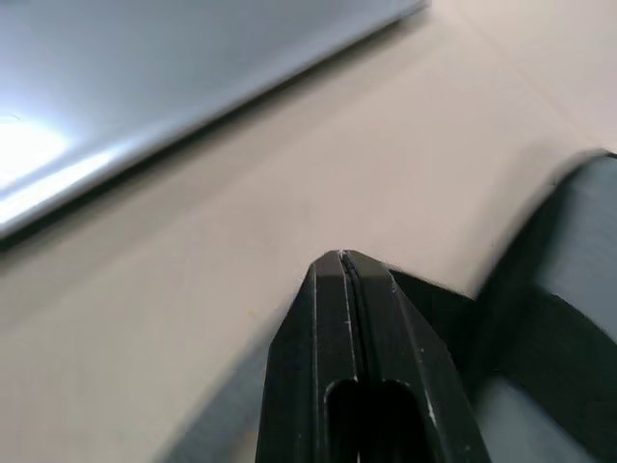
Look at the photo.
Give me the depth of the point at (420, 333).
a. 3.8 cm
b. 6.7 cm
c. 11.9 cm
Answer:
b. 6.7 cm
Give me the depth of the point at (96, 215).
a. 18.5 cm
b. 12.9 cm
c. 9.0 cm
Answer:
b. 12.9 cm
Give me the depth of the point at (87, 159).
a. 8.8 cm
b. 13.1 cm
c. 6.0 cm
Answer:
b. 13.1 cm
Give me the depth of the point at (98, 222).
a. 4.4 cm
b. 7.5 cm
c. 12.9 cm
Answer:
c. 12.9 cm
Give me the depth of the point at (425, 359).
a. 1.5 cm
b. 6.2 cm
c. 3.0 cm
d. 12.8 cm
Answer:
b. 6.2 cm
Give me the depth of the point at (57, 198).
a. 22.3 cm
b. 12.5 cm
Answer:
b. 12.5 cm
